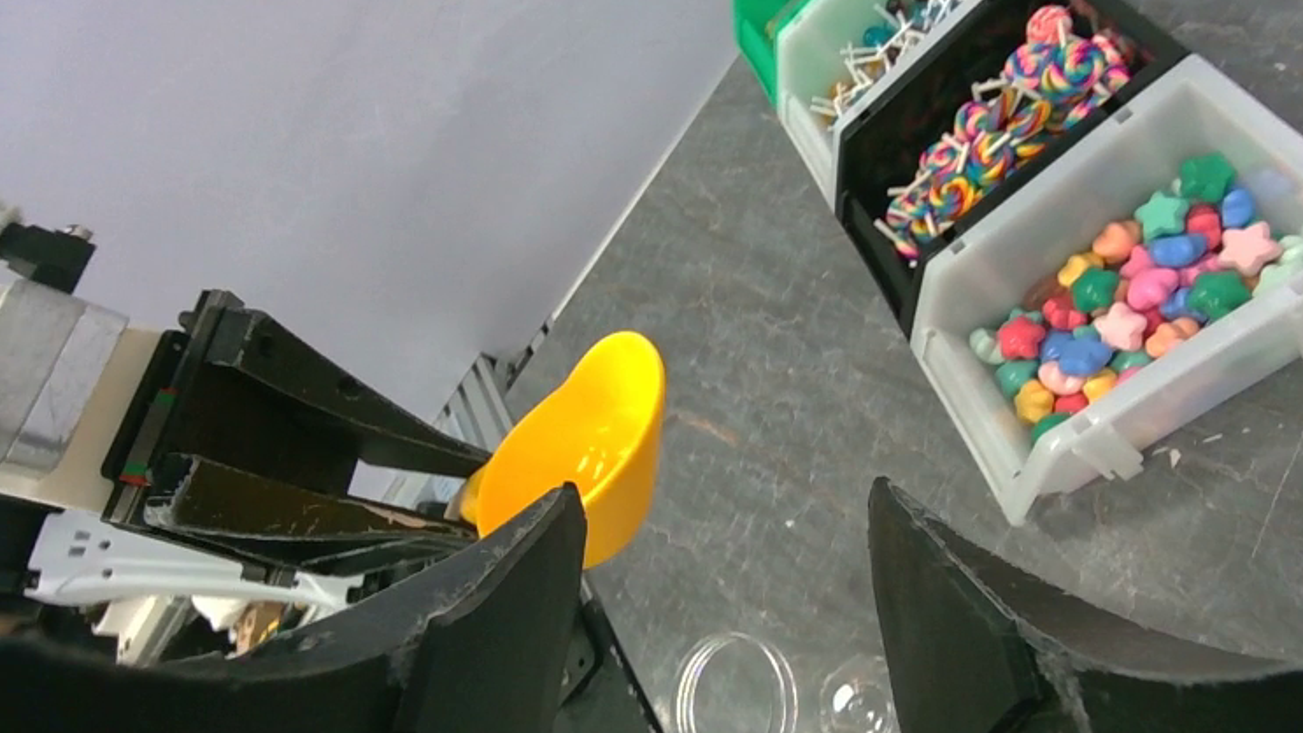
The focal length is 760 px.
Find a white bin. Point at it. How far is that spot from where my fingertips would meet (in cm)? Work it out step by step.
Where the fingertips would meet: pixel (724, 500), depth ≈ 15.0 cm
White bin: pixel (1193, 114), depth ≈ 33.1 cm
Ahead = object depth − fingertip depth = 33.1 − 15.0 = 18.1 cm
Right of the fingertips ≈ 20.5 cm
Down from the fingertips ≈ -14.9 cm
Distance = √(ahead² + right² + down²) = √(18.1² + 20.5² + (-14.9)²) = 31.1 cm
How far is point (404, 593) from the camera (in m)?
0.092
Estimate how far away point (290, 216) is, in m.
0.658
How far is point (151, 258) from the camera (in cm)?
62.7
